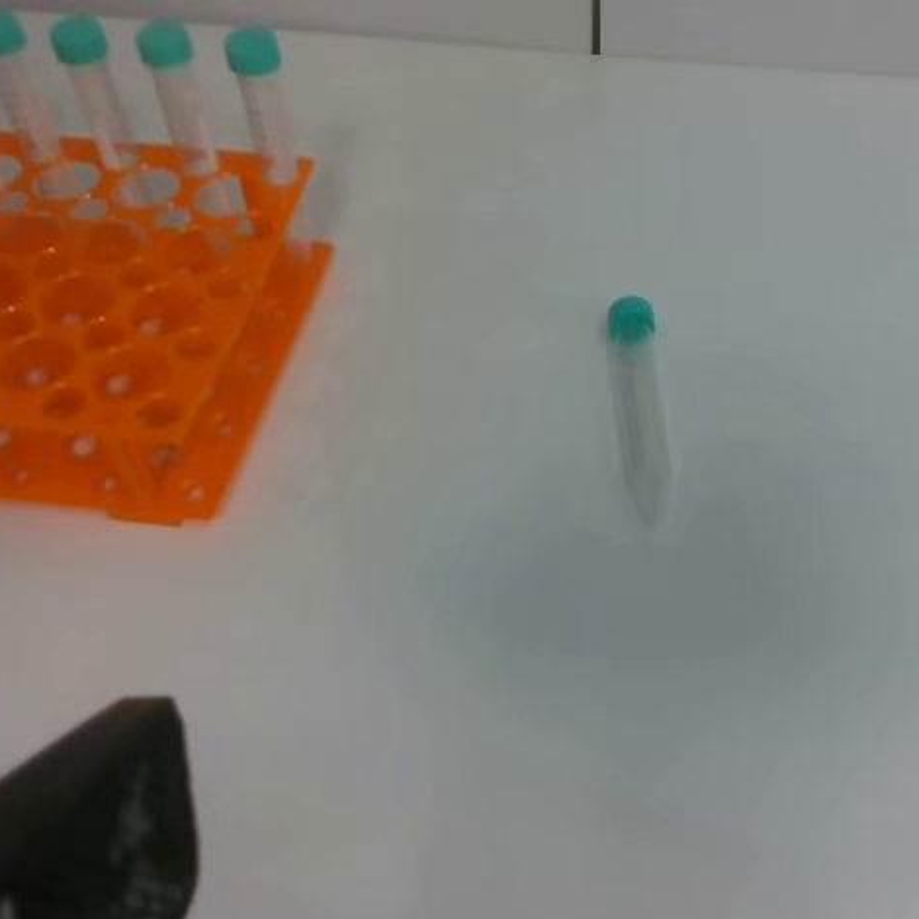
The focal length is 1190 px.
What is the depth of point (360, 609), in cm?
40.6
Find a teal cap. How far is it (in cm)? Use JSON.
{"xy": [165, 43], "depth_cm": 45.8}
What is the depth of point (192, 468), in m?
0.442
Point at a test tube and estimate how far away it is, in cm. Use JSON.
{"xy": [634, 356], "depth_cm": 48.9}
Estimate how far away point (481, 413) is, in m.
0.472
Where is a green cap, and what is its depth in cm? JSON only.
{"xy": [251, 49], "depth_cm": 46.6}
